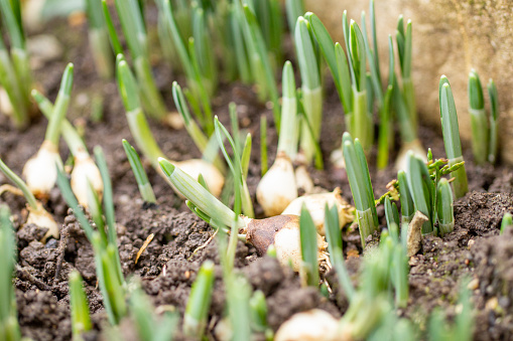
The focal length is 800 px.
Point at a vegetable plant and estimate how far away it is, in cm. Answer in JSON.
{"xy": [49, 146], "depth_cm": 46.6}
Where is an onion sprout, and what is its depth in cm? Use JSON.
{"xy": [308, 87], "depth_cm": 44.2}
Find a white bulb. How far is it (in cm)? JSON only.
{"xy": [277, 186], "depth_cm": 42.7}
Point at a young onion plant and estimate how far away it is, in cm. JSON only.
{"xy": [102, 239], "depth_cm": 37.5}
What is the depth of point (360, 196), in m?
0.385
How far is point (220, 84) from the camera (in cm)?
54.7
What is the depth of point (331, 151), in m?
0.487
